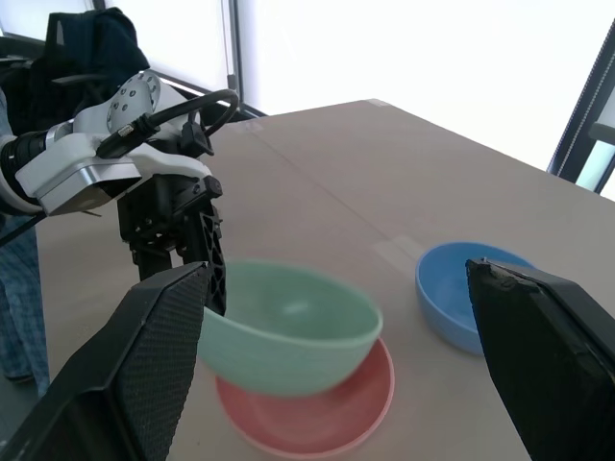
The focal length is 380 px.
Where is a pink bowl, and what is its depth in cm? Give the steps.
Pixel: (323, 424)
Opposite edges: (234, 426), (393, 388)
Size in pixels = √((393 − 234)² + (426 − 388)²) = 163 px
Physical size ≈ 11.2 cm
Distance = focal length × physical size / size in pixels = 380 × 11.2 / 163 = 26.1 cm
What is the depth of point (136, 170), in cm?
22.4
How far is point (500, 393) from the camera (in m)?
0.08
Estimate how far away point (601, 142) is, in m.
0.78
